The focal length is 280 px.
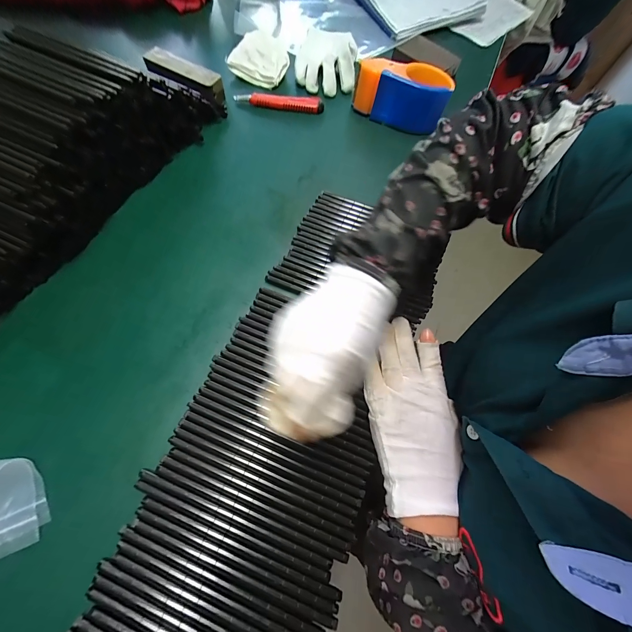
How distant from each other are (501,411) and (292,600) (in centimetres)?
21.3

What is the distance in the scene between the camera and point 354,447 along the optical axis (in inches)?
10.00

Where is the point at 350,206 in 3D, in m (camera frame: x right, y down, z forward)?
(0.044, -0.141, 0.360)

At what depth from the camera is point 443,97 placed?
396mm

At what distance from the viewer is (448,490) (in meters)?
0.215

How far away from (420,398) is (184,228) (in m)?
0.328

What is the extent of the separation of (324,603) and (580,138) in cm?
38.1

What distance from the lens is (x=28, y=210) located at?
0.855 ft

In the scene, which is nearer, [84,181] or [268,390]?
[268,390]

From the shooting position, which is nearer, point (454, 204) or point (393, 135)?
point (454, 204)

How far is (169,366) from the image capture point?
0.916 ft

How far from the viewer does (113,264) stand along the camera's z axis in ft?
1.046

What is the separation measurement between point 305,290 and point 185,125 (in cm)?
28.0

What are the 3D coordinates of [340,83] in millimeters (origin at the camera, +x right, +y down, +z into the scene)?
(40, -381, 456)

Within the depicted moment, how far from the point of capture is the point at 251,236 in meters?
0.341

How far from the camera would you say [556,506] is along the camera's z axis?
0.150 meters

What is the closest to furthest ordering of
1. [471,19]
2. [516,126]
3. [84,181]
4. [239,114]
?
[516,126], [84,181], [239,114], [471,19]

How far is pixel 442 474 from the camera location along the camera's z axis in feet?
0.724

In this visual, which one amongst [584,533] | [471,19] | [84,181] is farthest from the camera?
[471,19]

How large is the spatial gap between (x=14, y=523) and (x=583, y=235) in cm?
46.5

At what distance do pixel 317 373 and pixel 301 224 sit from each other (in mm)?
213

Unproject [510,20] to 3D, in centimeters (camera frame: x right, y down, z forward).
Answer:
(45.0, -68.3, 64.2)

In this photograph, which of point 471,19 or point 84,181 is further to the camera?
point 471,19
